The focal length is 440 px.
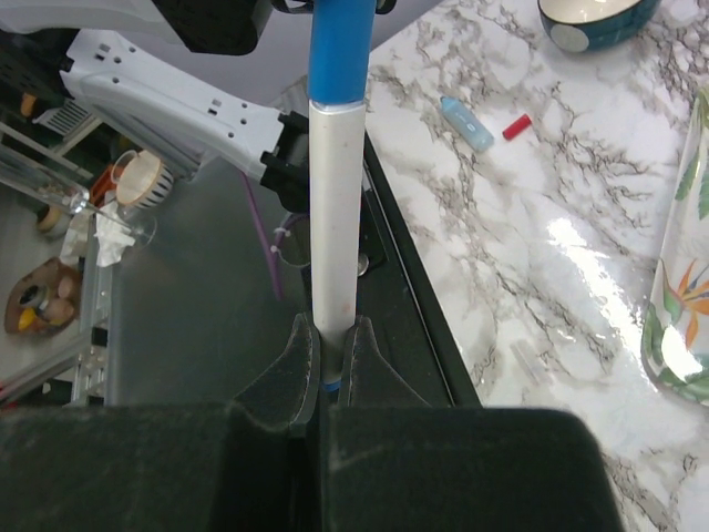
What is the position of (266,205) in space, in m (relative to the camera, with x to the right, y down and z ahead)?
(-0.134, -0.092, 0.641)

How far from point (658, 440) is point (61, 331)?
8.223 ft

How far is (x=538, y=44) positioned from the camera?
510mm

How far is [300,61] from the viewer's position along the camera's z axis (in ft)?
2.275

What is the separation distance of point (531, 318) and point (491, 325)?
0.037 m

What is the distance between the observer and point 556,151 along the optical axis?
0.449m

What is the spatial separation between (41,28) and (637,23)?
0.523 meters

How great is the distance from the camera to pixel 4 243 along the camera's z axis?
2.346 m

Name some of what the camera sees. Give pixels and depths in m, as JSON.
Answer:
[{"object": "blue cap", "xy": [338, 50], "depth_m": 0.081}, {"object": "slim white marker", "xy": [335, 211], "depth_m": 0.103}, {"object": "red cap", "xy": [516, 125], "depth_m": 0.474}]

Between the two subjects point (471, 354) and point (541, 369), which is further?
point (471, 354)

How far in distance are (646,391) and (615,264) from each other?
110 millimetres

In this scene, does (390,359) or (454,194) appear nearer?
(390,359)

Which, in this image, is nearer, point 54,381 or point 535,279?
point 535,279

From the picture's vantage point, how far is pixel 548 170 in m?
0.445

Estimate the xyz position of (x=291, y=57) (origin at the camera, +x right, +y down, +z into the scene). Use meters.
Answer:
(-0.103, -0.332, 0.680)

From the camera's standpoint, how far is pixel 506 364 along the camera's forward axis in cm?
39.6

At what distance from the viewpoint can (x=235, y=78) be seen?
26.92 inches

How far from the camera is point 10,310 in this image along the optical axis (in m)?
2.193
